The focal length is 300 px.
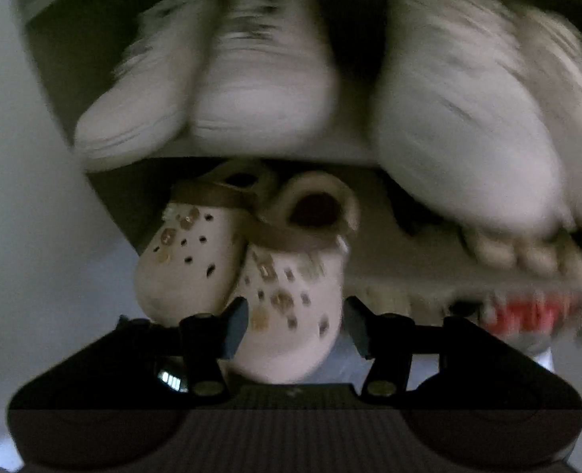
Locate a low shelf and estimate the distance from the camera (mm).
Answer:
(391, 273), 347 mm

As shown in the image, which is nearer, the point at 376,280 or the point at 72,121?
the point at 72,121

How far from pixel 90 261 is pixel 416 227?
41.4 cm

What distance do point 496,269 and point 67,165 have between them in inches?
20.90

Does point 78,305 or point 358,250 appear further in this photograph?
point 358,250

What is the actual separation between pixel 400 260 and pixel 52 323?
0.413 metres

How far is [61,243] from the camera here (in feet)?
0.784

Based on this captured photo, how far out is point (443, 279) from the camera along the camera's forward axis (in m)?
0.339

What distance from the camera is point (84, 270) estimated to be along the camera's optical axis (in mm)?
270

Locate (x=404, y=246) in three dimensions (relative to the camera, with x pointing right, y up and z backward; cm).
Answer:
(14.8, -1.2, -36.9)

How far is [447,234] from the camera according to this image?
1.230ft

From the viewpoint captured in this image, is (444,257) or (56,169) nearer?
(56,169)

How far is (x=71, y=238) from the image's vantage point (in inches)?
9.89

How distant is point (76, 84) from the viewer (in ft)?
0.713

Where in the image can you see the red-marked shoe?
[538,309]

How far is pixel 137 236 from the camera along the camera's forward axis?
0.348 metres

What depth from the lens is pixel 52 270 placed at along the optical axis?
0.228m

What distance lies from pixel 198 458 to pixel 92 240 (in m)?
0.318

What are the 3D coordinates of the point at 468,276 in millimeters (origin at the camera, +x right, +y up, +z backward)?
(231, -51, -337)
